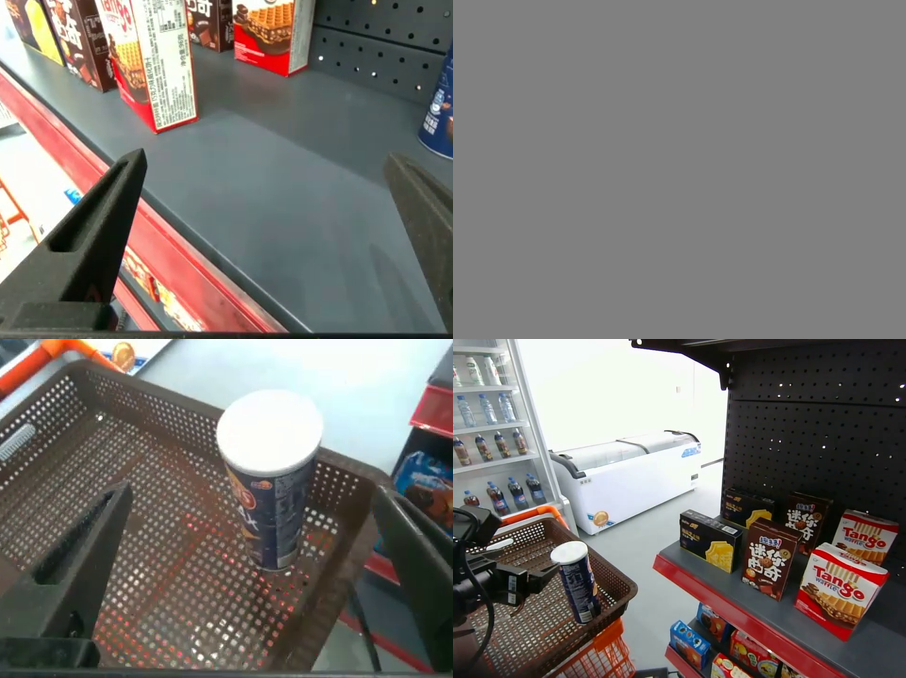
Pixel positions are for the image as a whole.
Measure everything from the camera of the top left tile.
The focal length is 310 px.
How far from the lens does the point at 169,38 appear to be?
27.6 centimetres

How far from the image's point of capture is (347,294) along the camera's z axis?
19.1cm

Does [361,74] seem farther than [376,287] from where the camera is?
Yes

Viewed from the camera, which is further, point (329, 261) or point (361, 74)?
point (361, 74)

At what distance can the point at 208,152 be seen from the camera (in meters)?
0.299

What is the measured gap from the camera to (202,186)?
264 mm

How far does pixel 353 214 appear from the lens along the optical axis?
23.7cm

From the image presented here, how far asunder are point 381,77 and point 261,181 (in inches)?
9.29

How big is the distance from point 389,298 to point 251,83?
0.306 meters

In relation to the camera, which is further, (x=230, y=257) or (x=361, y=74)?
(x=361, y=74)

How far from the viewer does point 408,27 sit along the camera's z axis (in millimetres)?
339

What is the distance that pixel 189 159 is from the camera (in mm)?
291

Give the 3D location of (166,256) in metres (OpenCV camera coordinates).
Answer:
(-0.044, 0.065, 0.235)

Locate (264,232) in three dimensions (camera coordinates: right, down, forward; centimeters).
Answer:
(2.9, 4.6, 22.8)

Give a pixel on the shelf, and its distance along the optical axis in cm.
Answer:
(302,188), 25.9 cm

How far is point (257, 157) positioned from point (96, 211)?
0.690 ft

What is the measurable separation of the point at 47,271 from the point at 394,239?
8.72 inches

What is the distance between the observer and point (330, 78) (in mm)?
419
